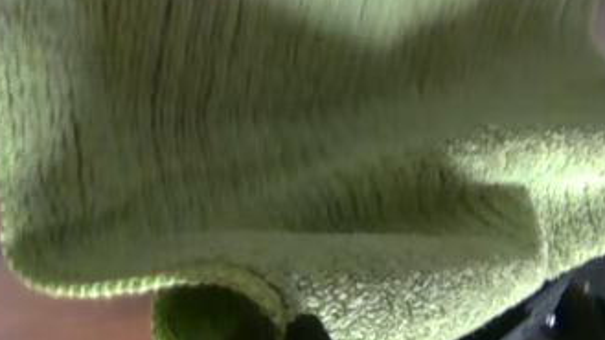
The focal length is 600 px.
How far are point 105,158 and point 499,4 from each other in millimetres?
176

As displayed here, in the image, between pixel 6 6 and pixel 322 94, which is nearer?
pixel 6 6

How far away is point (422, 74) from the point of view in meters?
0.223

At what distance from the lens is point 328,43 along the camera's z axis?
18.4 centimetres

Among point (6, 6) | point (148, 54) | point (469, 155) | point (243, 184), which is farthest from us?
point (469, 155)

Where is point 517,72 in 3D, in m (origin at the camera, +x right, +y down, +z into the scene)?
(0.091, -0.041, 0.254)

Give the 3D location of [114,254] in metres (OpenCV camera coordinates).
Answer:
(-0.047, 0.021, 0.148)

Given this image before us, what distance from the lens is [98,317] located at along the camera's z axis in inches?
7.30

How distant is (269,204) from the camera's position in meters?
0.178

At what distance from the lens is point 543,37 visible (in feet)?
0.886

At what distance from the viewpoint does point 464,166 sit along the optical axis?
19.9 cm

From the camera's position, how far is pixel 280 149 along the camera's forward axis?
18.2 cm

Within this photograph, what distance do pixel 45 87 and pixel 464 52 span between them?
167 millimetres

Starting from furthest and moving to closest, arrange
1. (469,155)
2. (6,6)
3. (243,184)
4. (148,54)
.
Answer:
(469,155) → (243,184) → (148,54) → (6,6)

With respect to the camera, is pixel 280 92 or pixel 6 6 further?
pixel 280 92

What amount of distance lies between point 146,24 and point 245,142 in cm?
5.0

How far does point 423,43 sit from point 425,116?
28 mm

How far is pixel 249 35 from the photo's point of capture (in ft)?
0.531

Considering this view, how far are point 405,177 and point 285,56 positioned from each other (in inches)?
2.17

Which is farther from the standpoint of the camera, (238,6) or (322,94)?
(322,94)

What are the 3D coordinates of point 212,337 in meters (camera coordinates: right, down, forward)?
(-0.019, 0.035, 0.128)

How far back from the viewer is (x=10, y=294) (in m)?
0.156

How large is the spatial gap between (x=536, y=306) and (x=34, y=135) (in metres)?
0.446
